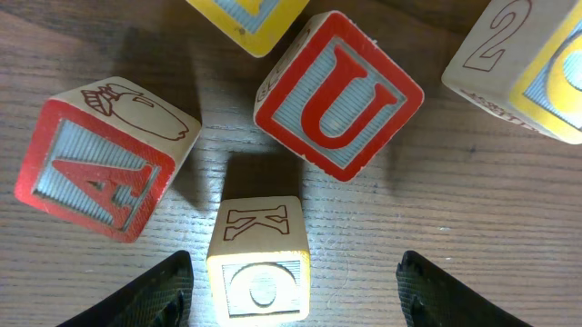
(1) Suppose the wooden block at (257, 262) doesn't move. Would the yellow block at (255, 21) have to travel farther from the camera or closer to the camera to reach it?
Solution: Farther.
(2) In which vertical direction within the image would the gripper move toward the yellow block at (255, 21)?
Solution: Up.
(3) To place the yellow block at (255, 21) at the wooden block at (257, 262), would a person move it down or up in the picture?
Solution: Down.
